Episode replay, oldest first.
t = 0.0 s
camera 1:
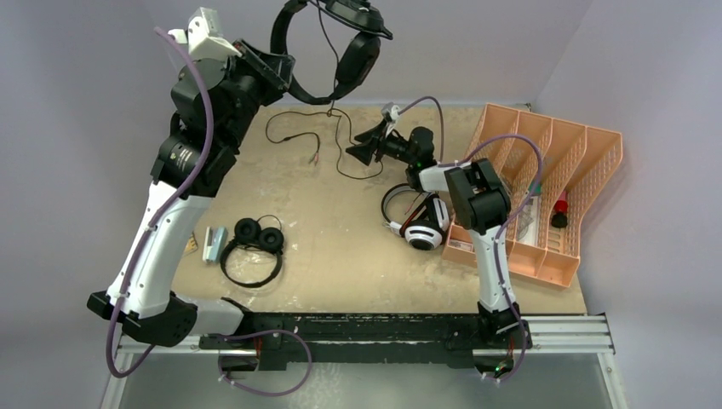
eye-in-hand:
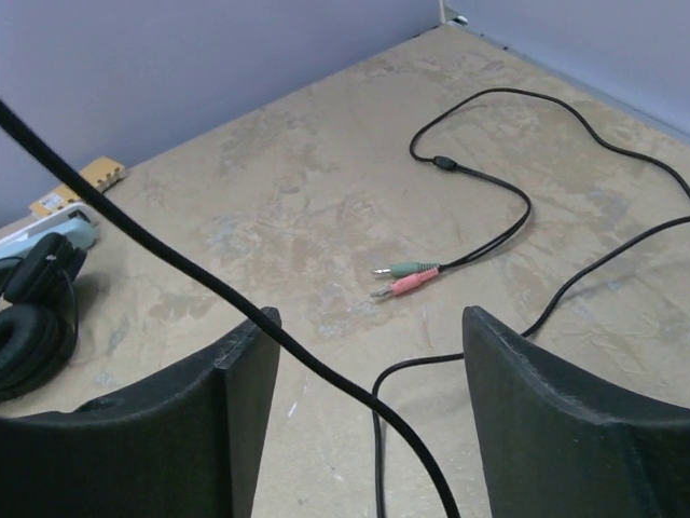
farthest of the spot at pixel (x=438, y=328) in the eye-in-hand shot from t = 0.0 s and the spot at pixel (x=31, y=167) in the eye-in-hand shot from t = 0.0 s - the spot at pixel (x=31, y=167) in the eye-in-hand shot from t = 0.0 s
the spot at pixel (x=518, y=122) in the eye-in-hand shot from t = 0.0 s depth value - 15.8 inches
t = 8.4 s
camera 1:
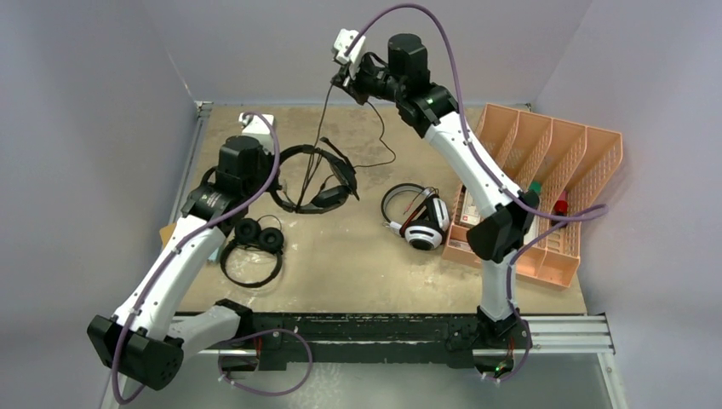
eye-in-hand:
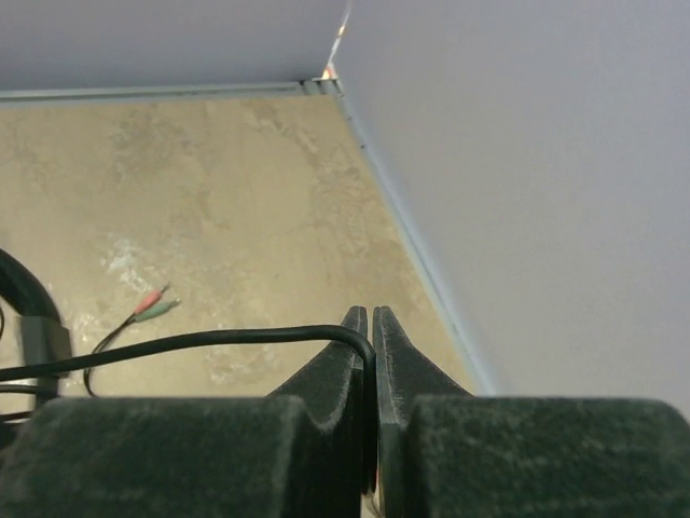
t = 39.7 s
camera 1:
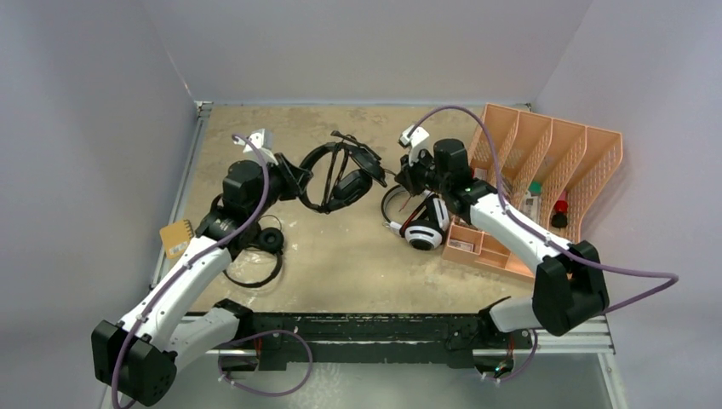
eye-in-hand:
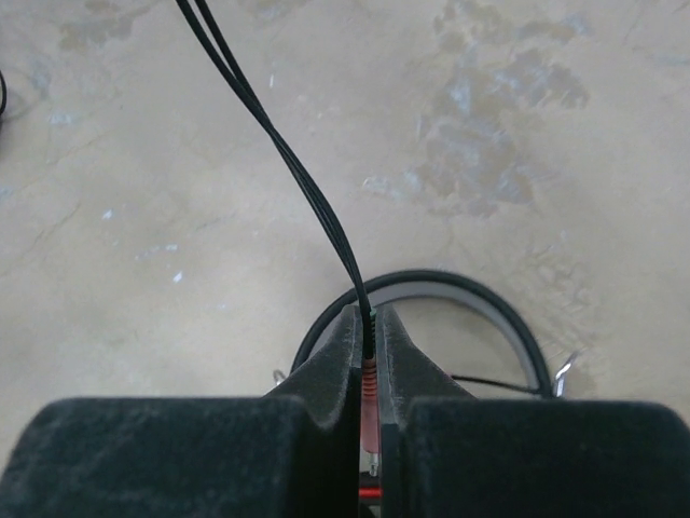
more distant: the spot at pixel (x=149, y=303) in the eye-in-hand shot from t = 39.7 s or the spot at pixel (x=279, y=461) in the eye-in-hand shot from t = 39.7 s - the spot at pixel (x=149, y=303) in the eye-in-hand shot from t = 39.7 s
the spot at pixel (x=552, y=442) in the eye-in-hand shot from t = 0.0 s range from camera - 2.8 inches
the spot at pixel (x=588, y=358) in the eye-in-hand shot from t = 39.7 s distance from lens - 11.3 inches
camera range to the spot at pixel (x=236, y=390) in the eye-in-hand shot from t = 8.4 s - 19.5 inches
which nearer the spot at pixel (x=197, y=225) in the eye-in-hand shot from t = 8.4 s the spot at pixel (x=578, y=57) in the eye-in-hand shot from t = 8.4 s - the spot at pixel (x=578, y=57) in the eye-in-hand shot from t = 8.4 s
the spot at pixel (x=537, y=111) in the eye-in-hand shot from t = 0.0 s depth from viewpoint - 15.9 inches
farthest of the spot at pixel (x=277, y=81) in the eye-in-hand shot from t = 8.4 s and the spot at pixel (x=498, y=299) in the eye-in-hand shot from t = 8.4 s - the spot at pixel (x=277, y=81) in the eye-in-hand shot from t = 8.4 s
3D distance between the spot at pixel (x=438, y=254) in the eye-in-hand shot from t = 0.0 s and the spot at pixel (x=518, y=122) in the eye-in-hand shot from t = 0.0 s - 6.4 inches
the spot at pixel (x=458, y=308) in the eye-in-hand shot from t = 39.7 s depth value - 11.9 inches
